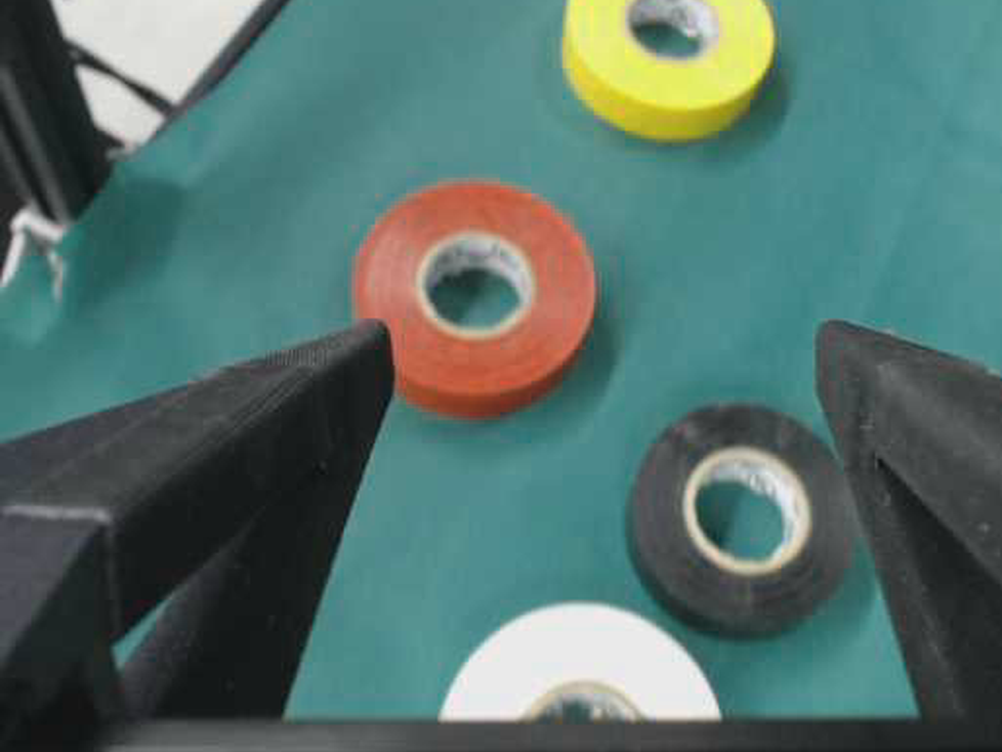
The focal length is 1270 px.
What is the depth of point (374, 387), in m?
0.150
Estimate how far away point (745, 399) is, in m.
0.392
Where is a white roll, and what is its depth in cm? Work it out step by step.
Pixel: (579, 678)
Edges: (465, 661), (694, 661)
Size in pixels = 694 - 465 = 229 px
Physical size ≈ 6.0 cm
Depth = focal length · physical size / size in pixels = 1270 · 6.0 / 229 = 33.3 cm
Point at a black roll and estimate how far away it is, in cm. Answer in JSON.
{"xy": [741, 516], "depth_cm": 37.6}
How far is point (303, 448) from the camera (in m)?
0.125
